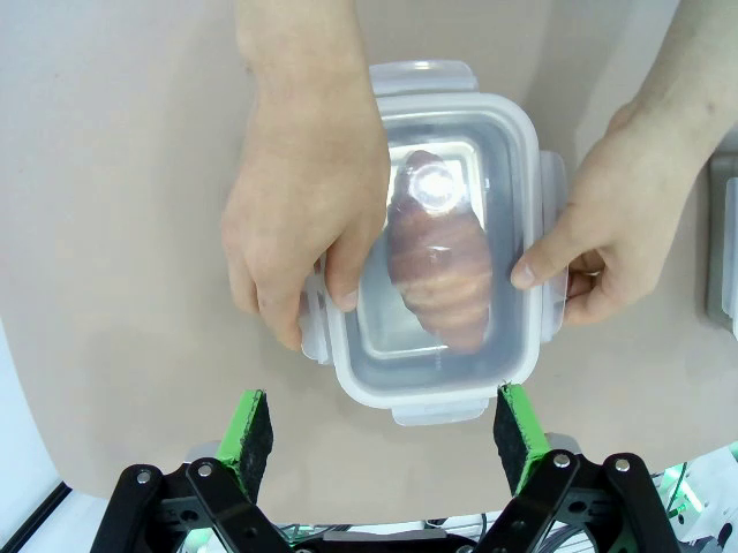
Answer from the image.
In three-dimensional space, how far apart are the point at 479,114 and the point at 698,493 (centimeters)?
The distance is about 73.0 cm.
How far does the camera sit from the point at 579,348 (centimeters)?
I'd estimate 32.4 cm.
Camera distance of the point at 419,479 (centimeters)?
Maybe 35.7 cm.
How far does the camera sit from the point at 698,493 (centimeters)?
The depth is 48.3 cm.
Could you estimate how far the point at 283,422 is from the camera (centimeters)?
I'd estimate 34.1 cm.
